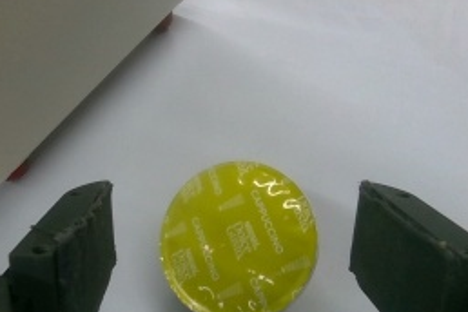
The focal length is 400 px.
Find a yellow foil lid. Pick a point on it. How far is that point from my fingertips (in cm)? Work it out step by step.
Where the fingertips would meet: pixel (228, 202), depth ≈ 11.2 cm
Yellow foil lid: pixel (238, 234), depth ≈ 12.6 cm
Ahead = object depth − fingertip depth = 12.6 − 11.2 = 1.4 cm
Right of the fingertips ≈ 0.4 cm
Down from the fingertips ≈ 1.1 cm
Straight-line distance = √(ahead² + right² + down²) = √(1.4² + 0.4² + 1.1²) = 1.8 cm
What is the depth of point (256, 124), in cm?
19.9
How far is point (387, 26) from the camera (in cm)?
23.8
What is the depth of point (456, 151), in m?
0.189
